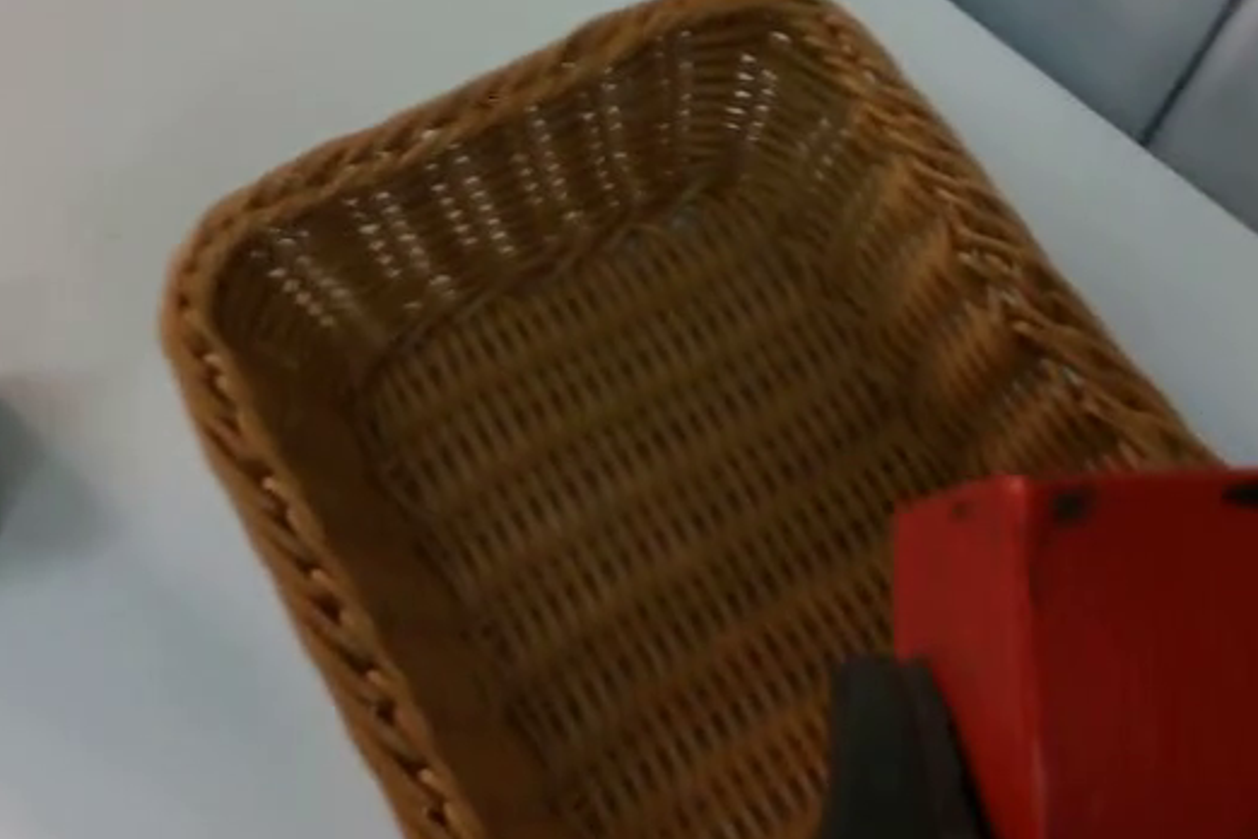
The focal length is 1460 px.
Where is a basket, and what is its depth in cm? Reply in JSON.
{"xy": [572, 370], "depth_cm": 40.4}
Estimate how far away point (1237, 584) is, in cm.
8.4
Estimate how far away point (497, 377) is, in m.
0.401
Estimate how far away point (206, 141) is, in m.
0.441
